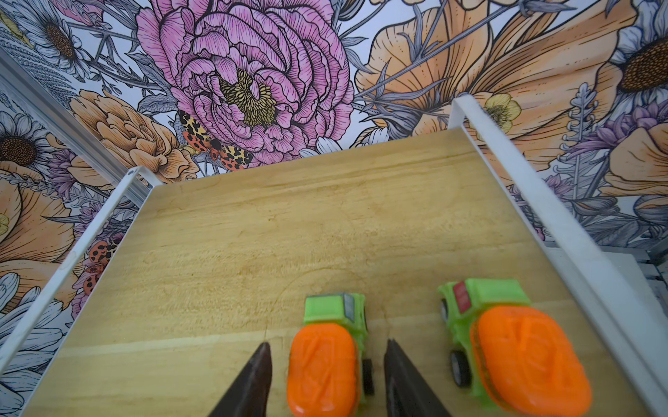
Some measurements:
### What's the straight-line gap from fingertip to the car seen at (516, 364)? Spell it out.
six centimetres

